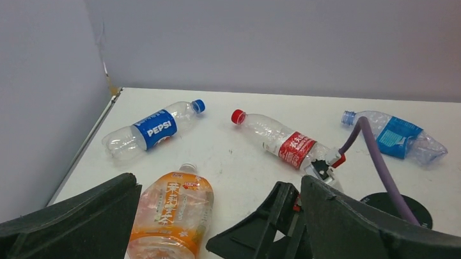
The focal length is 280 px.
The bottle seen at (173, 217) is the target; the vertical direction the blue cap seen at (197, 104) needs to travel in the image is down.
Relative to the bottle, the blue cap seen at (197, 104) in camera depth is farther.
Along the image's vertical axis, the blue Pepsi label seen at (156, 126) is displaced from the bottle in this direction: up.
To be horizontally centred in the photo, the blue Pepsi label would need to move right.
